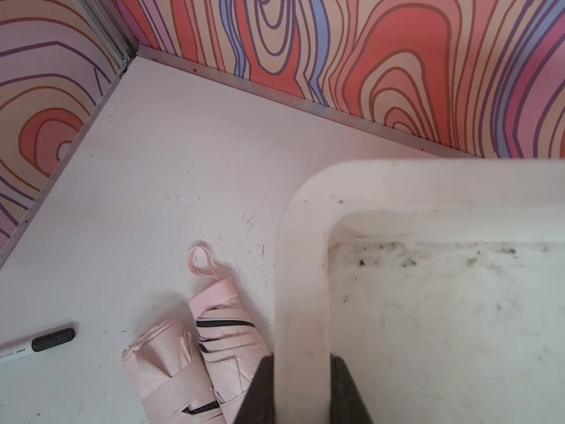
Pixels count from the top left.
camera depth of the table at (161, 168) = 15.8 in
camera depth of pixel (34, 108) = 16.2 in
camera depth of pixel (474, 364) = 3.7 in
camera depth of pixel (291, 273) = 3.1 in
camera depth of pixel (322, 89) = 16.2 in
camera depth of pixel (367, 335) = 3.9 in
